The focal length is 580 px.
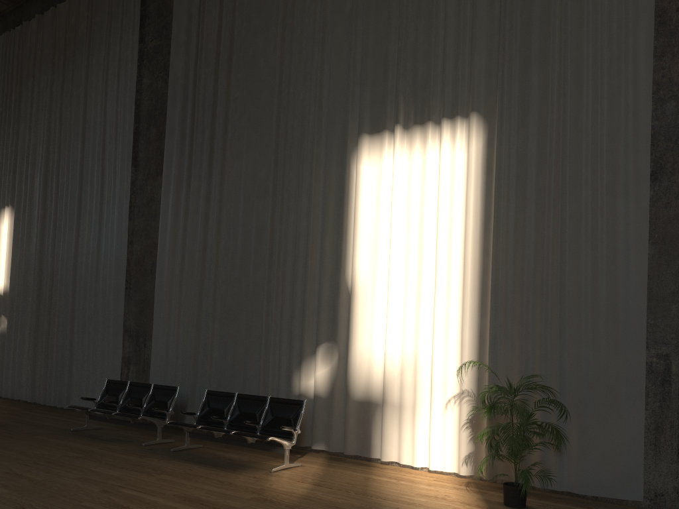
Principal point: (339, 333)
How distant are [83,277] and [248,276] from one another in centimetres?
438

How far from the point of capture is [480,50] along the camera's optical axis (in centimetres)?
708

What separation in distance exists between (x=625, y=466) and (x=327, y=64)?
6609 millimetres

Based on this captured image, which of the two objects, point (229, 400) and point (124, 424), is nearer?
point (229, 400)

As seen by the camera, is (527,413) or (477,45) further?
(477,45)

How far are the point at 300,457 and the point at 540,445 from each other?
316 cm

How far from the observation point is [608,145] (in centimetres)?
623

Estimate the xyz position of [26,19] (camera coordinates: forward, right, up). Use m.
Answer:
(13.70, -7.37, 7.38)

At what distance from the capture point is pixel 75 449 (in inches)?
305

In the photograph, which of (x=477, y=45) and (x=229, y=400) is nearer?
(x=477, y=45)

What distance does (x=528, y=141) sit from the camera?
263 inches

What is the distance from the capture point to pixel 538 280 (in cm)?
653

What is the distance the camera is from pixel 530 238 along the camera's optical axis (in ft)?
21.7

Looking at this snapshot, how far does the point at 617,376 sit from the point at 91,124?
35.3 ft

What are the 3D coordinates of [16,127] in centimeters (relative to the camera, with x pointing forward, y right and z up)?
(1332, -739, 470)

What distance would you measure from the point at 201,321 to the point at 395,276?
3.70 metres

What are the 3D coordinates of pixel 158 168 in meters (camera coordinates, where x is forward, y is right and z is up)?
(10.67, -3.31, 3.01)

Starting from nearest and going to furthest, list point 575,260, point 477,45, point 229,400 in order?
1. point 575,260
2. point 477,45
3. point 229,400

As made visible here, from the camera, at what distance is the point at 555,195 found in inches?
256

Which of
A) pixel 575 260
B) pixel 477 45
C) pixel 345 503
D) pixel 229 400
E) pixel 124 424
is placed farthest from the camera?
pixel 124 424

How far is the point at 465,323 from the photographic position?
6.97 m

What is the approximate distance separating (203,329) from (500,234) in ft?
16.8

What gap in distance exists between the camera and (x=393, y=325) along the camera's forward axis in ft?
24.7
